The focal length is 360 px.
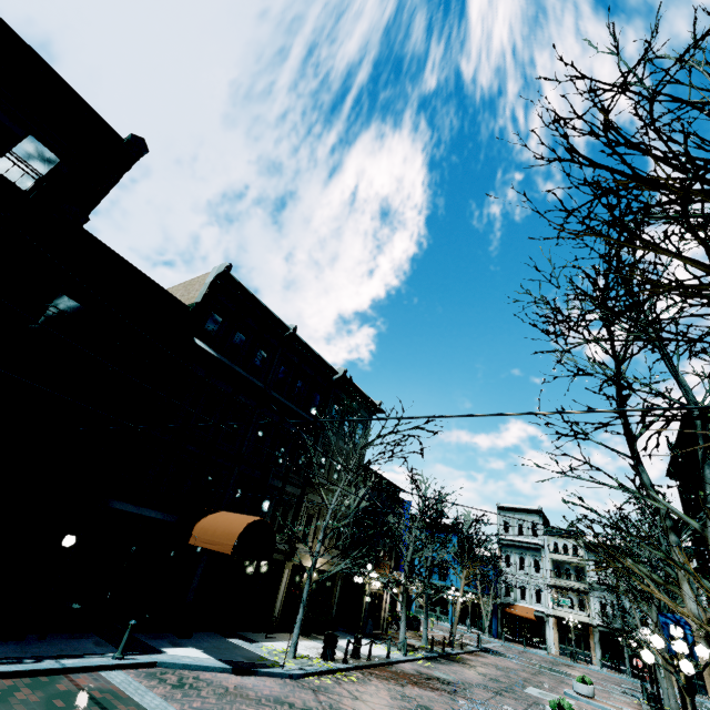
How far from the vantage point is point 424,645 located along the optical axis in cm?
2339

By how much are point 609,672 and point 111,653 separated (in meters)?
41.8

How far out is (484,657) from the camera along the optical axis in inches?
1001

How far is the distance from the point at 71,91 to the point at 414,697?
79.7ft

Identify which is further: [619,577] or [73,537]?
[619,577]

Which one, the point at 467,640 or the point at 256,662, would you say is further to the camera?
the point at 467,640

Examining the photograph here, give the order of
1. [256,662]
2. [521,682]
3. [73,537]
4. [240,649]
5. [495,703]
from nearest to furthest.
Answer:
1. [73,537]
2. [256,662]
3. [240,649]
4. [495,703]
5. [521,682]

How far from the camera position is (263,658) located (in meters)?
12.7

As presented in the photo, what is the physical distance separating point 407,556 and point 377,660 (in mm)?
6236

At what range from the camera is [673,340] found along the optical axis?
3221 mm

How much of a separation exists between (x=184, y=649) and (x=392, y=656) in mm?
11262

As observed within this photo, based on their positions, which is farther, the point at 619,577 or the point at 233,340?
the point at 619,577

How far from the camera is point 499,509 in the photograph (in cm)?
4688

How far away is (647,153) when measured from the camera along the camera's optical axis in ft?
12.2

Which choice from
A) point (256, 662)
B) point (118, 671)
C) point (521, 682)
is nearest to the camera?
point (118, 671)

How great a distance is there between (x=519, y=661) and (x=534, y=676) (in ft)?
18.2

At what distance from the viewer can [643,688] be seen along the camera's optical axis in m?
22.6

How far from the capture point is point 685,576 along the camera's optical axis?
28.4 feet

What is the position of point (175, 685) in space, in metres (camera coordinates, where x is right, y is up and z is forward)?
(-4.74, -8.73, 9.39)

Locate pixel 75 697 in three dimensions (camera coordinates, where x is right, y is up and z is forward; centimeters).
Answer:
(-601, -737, 765)

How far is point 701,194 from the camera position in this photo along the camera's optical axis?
101 inches

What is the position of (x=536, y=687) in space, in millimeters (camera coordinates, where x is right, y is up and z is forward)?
(9931, -18192, 19438)

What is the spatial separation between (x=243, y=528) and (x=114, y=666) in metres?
4.37
